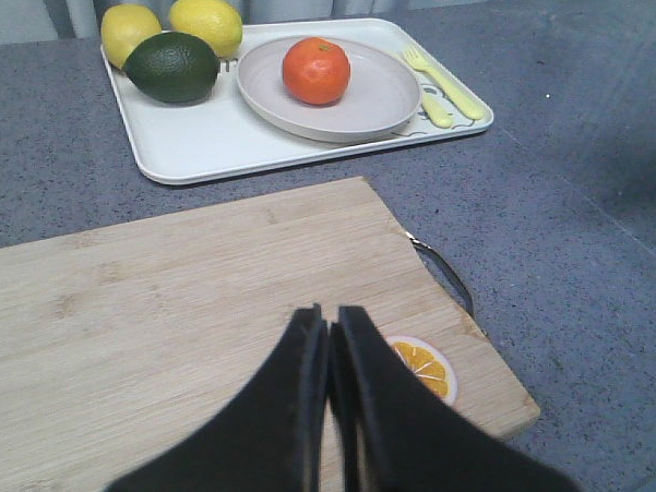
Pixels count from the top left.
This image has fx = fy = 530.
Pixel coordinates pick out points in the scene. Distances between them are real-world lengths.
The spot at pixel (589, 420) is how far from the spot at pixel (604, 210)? 234 mm
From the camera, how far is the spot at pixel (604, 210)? 511 mm
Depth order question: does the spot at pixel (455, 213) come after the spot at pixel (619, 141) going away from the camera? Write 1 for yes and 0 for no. 0
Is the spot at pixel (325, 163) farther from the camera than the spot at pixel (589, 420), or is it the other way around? The spot at pixel (325, 163)
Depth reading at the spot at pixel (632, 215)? 511 mm
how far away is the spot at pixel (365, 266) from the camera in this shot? 398 mm
